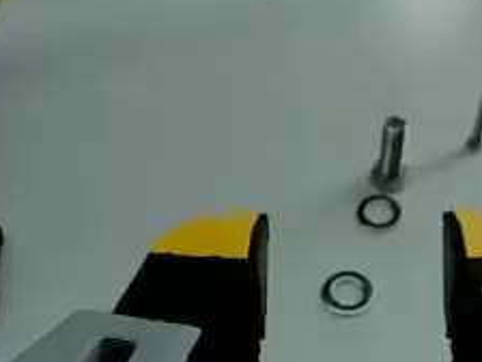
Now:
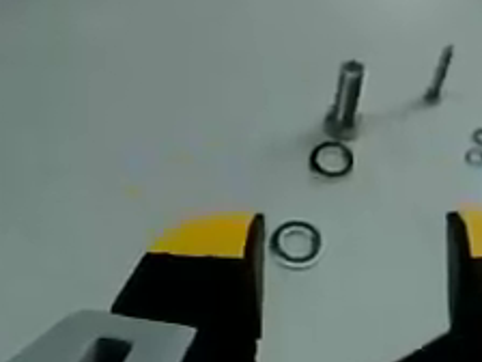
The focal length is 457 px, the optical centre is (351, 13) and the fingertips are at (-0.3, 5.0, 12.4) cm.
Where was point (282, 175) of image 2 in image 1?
[330, 228]
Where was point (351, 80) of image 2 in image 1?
[394, 135]
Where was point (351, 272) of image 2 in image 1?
[400, 318]
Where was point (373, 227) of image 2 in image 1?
[420, 274]
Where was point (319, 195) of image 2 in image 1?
[367, 245]
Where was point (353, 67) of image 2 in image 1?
[395, 123]
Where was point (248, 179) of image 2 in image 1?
[295, 231]
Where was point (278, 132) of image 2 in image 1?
[324, 187]
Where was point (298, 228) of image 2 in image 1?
[349, 278]
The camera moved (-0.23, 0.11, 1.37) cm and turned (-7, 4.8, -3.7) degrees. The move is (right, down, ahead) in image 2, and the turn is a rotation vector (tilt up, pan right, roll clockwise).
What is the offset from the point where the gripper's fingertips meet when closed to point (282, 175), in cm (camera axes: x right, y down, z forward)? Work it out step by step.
In image 1: (330, 228)
Lens distortion: too large to triangulate
Depth ≈ 32.6 cm
Right of the camera ≈ -5.1 cm
Down from the camera ≈ 12.2 cm
From the fingertips = (right, down, depth) − fingertips = (-5.1, 12.2, 32.6) − (-0.3, 5.0, 12.4) = (-4.8, 7.2, 20.2) cm
Is that point where the fingertips would close? no
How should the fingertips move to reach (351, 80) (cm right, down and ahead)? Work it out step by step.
In image 1: (394, 135)
Lens distortion: small
Without the rotation = (394, 135) rotated by (7, -4.8, 3.7) degrees = (349, 78)
Shift in x = 349 − 351 = -2 px, too small to triangulate
Depth ≈ 33.4 cm
Right of the camera = (x − centre x) × depth ÷ focal length = (351 − 351) × 33.4 ÷ 457 = 0.0 cm
Down from the camera = (y − centre y) × depth ÷ focal length = (80 − 13) × 33.4 ÷ 457 = 4.9 cm
From the fingertips = (right, down, depth) − fingertips = (0.0, 4.9, 33.4) − (-0.3, 5.0, 12.4) = (0.3, -0.1, 21.0) cm
Is that point where the fingertips would close? no
